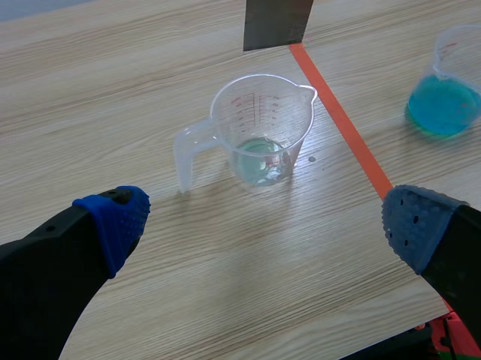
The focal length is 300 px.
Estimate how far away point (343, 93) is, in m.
0.380
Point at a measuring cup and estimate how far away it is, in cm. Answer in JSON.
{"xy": [259, 120], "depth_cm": 33.4}
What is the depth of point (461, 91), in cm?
28.7
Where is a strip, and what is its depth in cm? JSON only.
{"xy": [374, 172], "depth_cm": 33.0}
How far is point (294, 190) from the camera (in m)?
0.326
